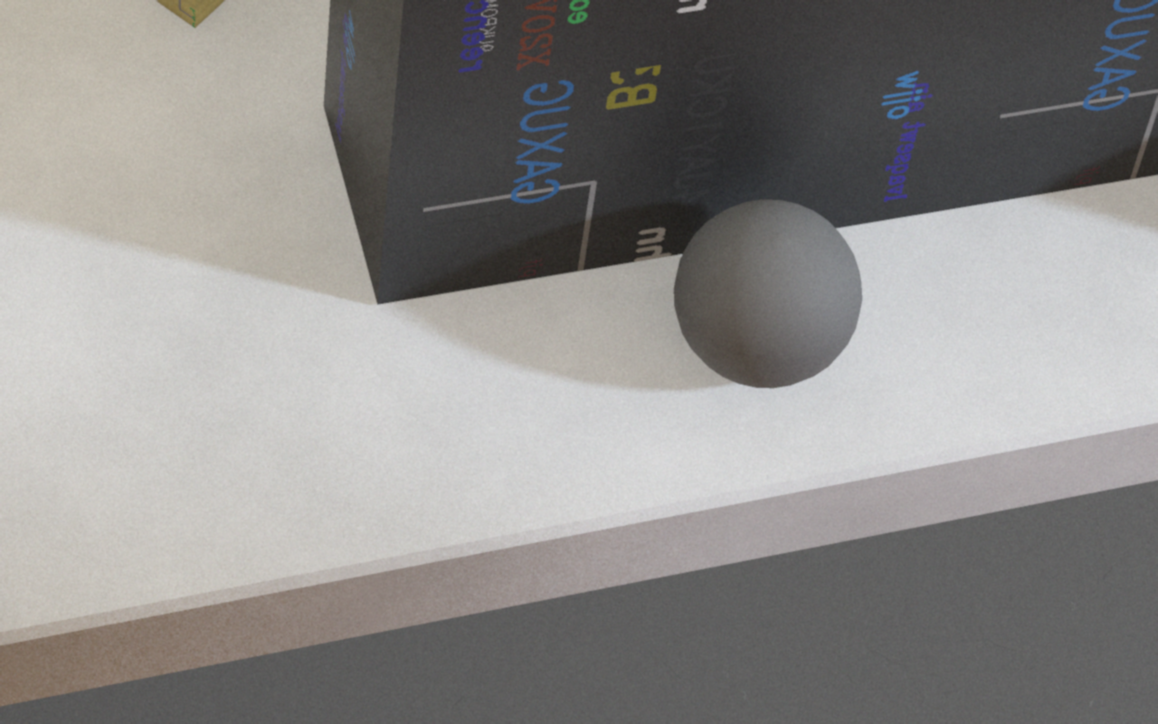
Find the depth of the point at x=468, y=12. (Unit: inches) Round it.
Roughly 35 inches from the viewpoint.
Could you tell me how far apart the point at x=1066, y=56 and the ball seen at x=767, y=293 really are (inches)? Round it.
About 3 inches apart.
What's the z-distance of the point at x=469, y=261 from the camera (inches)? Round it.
Estimated at 38 inches.
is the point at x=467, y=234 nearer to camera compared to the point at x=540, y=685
Yes
